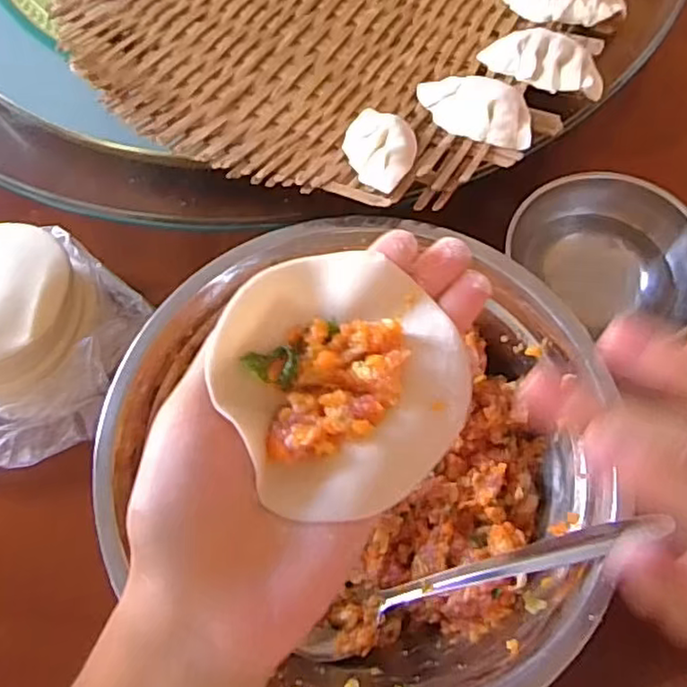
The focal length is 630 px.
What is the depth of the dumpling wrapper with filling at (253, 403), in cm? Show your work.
Edge pixels: (341, 251), (341, 521)
Physical size: about 8.6 cm
Size in the image = 521 - 251 = 270 px
Depth = focal length * physical size / size in the image = 630 * 8.6 / 270 = 20.1 cm
